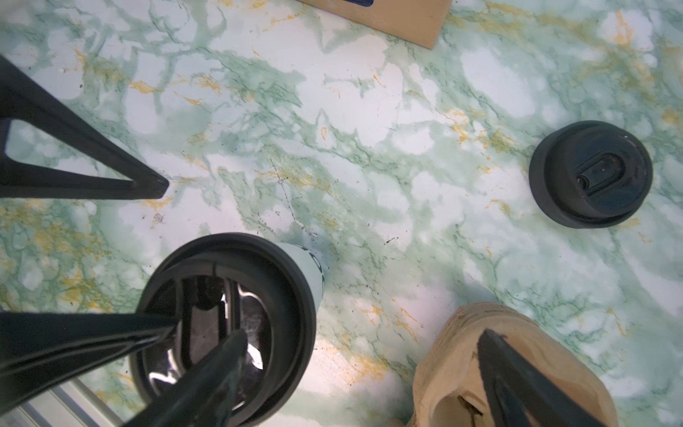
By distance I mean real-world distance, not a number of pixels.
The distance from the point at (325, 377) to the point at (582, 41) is 15.7 in.
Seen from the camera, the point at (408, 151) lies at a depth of 9.2 in.
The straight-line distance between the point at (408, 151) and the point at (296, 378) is 7.6 in.
